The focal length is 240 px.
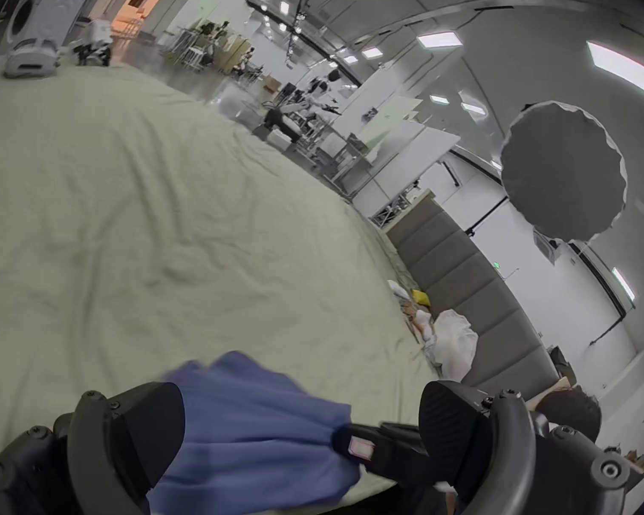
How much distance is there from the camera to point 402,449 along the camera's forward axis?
0.487 feet

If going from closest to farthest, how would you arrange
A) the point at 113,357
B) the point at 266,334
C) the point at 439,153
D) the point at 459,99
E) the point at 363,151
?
the point at 113,357
the point at 266,334
the point at 439,153
the point at 363,151
the point at 459,99

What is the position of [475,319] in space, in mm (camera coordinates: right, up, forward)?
(617, -237, 822)

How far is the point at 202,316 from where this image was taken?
0.823ft

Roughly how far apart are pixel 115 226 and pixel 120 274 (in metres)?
0.07

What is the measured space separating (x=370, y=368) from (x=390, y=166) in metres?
3.47

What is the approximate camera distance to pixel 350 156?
4.39m

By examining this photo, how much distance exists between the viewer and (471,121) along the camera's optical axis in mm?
6388

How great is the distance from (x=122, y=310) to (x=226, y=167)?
468 millimetres

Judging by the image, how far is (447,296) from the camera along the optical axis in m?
0.96

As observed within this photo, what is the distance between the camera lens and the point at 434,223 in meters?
1.18

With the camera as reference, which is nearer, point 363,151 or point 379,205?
point 379,205

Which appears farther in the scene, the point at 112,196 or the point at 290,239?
the point at 290,239

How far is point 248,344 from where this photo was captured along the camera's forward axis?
0.897 ft

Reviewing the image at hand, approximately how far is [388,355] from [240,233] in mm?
413

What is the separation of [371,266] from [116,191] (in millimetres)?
736

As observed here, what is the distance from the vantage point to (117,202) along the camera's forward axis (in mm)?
244

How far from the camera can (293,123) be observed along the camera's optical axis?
11.955 feet

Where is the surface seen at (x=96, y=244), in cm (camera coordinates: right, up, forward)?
(-25.1, 1.9, 19.1)

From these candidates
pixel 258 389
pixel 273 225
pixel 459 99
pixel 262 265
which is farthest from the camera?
pixel 459 99

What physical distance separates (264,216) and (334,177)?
12.171 ft

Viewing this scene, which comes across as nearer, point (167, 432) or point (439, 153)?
point (167, 432)

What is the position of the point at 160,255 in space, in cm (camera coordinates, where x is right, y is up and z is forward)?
(-20.0, 0.5, 25.5)
